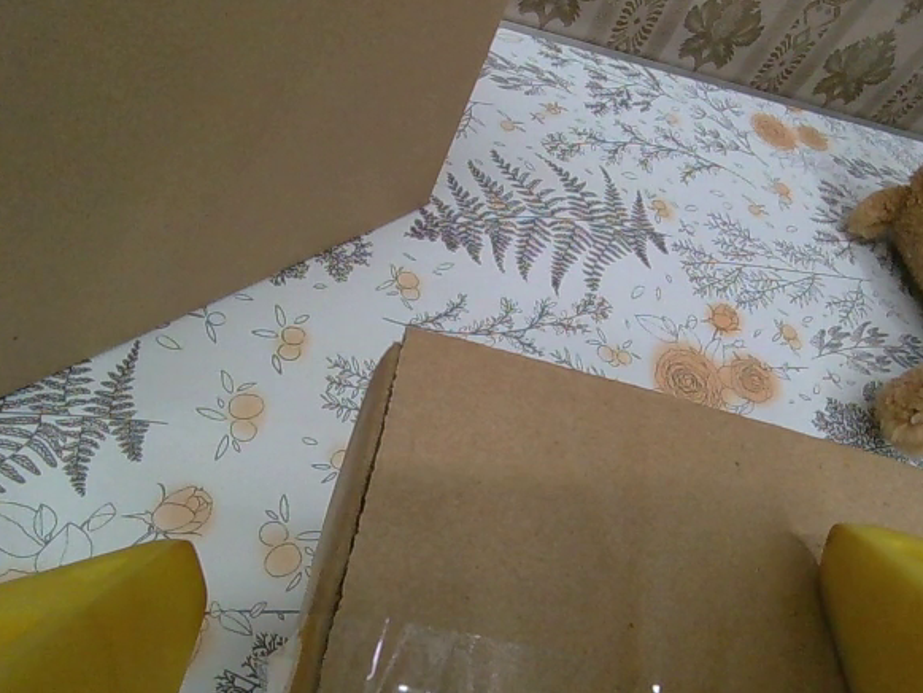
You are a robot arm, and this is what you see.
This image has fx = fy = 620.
- the taped cardboard at [199, 121] lateral offset from jaws: Left by 3.4 inches.
- remaining fingertip advance to the taped cardboard at [199, 121]: 4.5 inches.
- the taped cardboard at [199, 121] vertical misalignment, end effector frame: Up by 2.0 inches.
